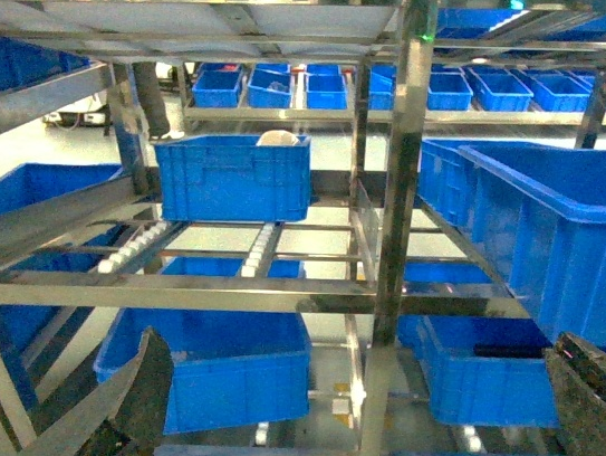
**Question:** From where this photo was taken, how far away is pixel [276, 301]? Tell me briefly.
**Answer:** 67.7 cm or so.

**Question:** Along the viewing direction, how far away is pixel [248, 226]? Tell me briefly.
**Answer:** Close to 98.9 cm.

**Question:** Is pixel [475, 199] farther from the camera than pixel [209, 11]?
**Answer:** yes

